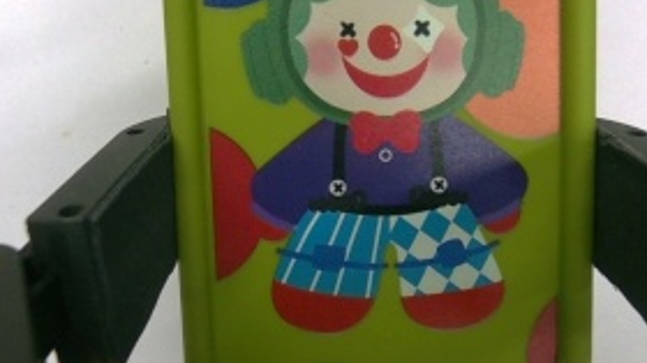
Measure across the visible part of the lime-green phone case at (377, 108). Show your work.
Actual size ≈ 6.6 cm
Edge pixels: (172, 108), (592, 108)
Size in pixels = 592 - 172 = 420 px
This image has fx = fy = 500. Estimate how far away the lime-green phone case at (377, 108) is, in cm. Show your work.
Distance from the camera = focal length × actual size / size in pixels = 500 × 6.6 / 420 = 7.9 cm
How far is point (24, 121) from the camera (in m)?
0.159
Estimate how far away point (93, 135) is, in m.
0.159
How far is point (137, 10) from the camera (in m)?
0.176
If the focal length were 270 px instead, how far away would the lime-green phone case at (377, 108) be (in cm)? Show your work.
Distance from the camera = focal length × actual size / size in pixels = 270 × 6.6 / 420 = 4.2 cm
